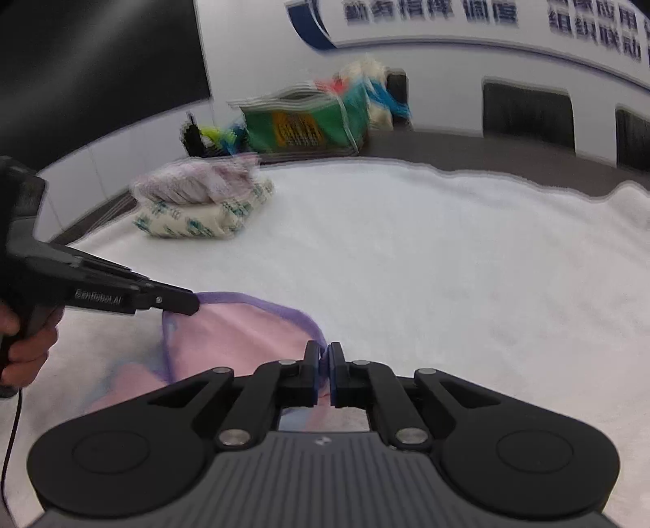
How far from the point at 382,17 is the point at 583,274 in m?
2.561

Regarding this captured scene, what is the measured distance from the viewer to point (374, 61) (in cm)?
147.8

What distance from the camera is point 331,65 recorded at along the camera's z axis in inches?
85.62

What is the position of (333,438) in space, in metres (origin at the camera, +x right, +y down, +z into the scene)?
(0.002, 0.034, 0.057)

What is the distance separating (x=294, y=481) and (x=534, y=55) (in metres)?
2.645

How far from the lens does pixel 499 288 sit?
0.231 meters

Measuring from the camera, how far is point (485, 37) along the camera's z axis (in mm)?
1490

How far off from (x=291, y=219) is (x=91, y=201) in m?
2.001

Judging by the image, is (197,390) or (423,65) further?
(423,65)

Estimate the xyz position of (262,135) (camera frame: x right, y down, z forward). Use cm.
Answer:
(-15.0, -34.1, 67.5)

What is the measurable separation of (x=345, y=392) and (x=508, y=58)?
2.570 metres

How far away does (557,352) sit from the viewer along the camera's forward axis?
6.60 inches

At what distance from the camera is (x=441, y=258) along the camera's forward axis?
277mm

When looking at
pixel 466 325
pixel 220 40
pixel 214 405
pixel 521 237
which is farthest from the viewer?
pixel 220 40

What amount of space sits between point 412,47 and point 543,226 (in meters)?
2.333

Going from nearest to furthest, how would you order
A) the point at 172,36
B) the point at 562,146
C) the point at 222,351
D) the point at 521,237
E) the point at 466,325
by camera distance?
the point at 222,351, the point at 466,325, the point at 521,237, the point at 562,146, the point at 172,36

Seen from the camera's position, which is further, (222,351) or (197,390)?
(222,351)

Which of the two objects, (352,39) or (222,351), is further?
(352,39)

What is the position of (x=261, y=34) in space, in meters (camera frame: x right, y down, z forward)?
(-0.593, -2.278, 2.160)

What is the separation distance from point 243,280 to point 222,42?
2909 mm

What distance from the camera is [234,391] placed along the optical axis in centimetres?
8.1

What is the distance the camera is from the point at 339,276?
0.905 ft

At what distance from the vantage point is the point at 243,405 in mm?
67
